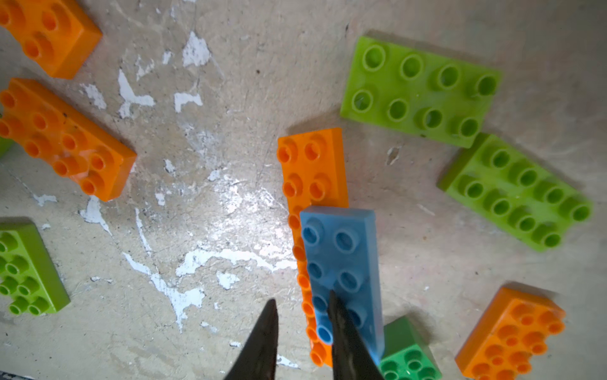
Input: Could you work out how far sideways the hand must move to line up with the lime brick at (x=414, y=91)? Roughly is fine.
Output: Right by 5 centimeters
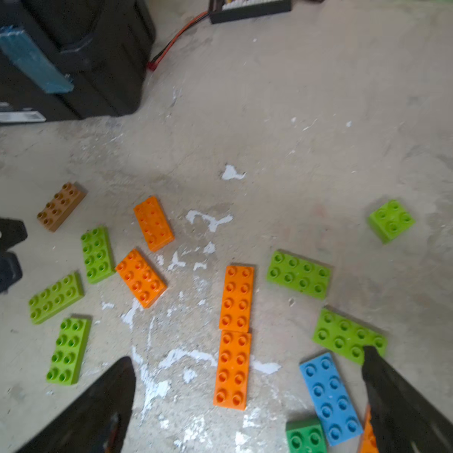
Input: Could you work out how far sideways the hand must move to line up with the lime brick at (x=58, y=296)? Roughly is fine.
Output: Left by 23 centimeters
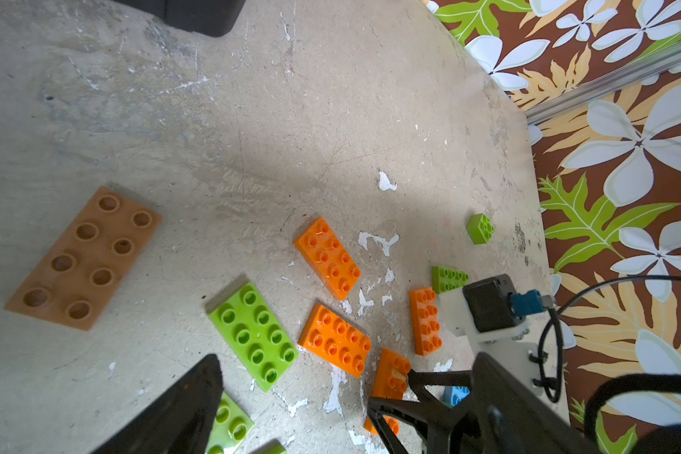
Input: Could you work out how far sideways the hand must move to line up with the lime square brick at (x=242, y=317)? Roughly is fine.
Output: Left by 7 centimeters
